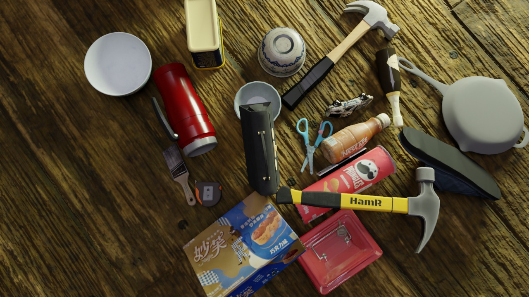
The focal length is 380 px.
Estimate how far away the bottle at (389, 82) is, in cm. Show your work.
Edge pixels: (383, 48), (400, 127)
Real size across the line of sight ≈ 18.6 cm
Size in pixels = √((400 − 383)² + (127 − 48)²) = 81 px
Distance from the camera = focal length × real size / size in pixels = 380 × 18.6 / 81 = 87.3 cm
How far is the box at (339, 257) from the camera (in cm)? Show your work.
Edge pixels: (305, 271), (366, 229)
Real size across the line of sight ≈ 15.8 cm
Size in pixels = √((366 − 305)² + (271 − 229)²) = 74 px
Distance from the camera = focal length × real size / size in pixels = 380 × 15.8 / 74 = 81.1 cm
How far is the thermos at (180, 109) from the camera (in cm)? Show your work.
Edge pixels: (159, 67), (201, 154)
Real size across the line of sight ≈ 21.3 cm
Size in pixels = √((201 − 159)² + (154 − 67)²) = 97 px
Distance from the camera = focal length × real size / size in pixels = 380 × 21.3 / 97 = 83.4 cm
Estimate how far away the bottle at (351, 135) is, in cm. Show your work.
Edge pixels: (323, 155), (389, 117)
Real size across the line of sight ≈ 17.0 cm
Size in pixels = √((389 − 323)² + (155 − 117)²) = 76 px
Distance from the camera = focal length × real size / size in pixels = 380 × 17.0 / 76 = 85.0 cm
